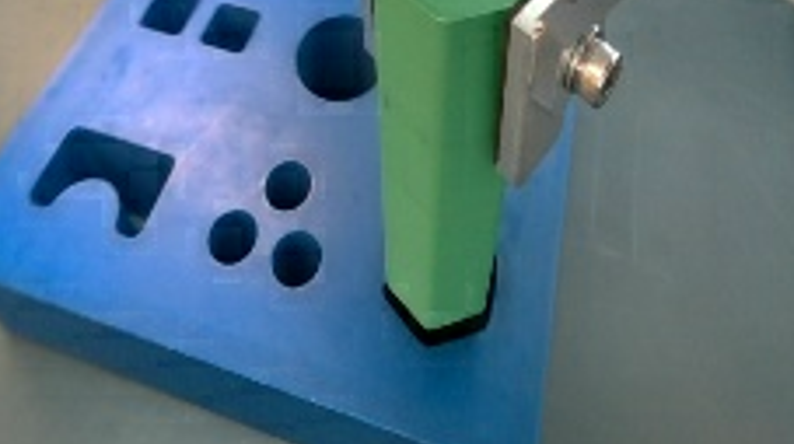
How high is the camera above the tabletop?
22.6 cm.
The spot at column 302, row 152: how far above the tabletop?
4.9 cm.
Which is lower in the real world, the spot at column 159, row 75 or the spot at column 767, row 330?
The spot at column 767, row 330.
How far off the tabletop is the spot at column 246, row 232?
4.0 cm.
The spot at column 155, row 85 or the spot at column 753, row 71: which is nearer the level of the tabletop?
The spot at column 753, row 71.
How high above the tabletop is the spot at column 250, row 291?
4.9 cm.
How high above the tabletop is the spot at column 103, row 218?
4.9 cm.
